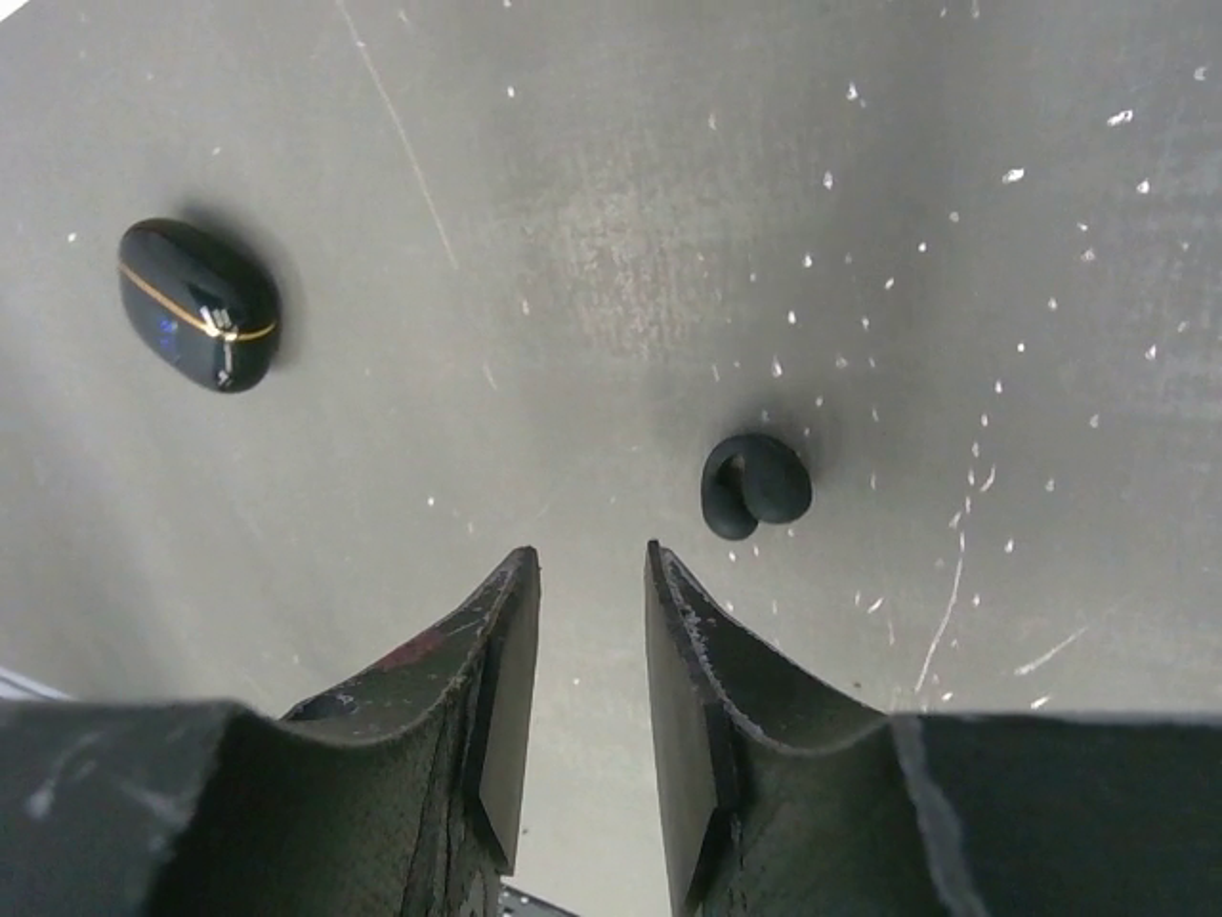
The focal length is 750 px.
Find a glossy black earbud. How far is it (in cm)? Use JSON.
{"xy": [753, 482], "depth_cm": 16.5}
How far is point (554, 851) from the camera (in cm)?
29.1
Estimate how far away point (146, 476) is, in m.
0.316
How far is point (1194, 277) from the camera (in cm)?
11.9
